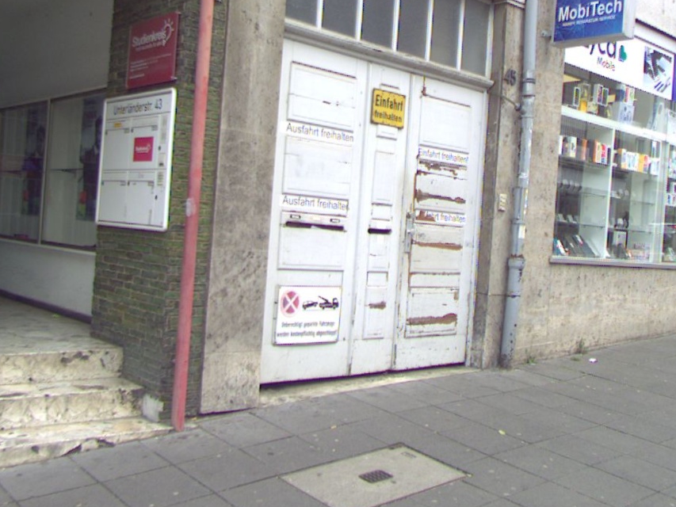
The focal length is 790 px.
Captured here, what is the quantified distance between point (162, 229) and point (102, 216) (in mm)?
792

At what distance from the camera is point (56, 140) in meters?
6.62

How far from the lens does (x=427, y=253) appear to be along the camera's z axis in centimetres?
631

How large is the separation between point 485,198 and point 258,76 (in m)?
2.60

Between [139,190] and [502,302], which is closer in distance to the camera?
[139,190]

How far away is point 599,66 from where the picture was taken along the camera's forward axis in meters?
7.63

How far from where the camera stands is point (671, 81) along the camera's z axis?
863 centimetres

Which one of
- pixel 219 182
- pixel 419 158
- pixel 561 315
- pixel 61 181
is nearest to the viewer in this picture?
pixel 219 182

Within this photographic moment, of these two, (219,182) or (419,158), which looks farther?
(419,158)

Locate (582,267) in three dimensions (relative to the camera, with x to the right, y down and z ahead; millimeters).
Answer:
(2340, 120, 7603)

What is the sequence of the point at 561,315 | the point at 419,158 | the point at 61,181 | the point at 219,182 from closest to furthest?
the point at 219,182 → the point at 419,158 → the point at 61,181 → the point at 561,315

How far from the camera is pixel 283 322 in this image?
5.37 meters

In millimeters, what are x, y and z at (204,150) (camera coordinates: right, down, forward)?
(-801, -596, 4658)

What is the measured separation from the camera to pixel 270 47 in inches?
195

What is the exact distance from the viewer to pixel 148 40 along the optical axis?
4.83 m

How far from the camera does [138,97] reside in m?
4.97

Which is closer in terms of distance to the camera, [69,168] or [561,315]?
[69,168]

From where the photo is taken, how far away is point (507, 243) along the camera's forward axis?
6.76 m

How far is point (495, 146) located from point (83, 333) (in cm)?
361

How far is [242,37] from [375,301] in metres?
2.18

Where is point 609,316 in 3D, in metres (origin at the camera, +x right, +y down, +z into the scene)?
(2.70, 0.60, 7.98)

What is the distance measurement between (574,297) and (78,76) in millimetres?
4850

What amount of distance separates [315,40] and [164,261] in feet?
6.10
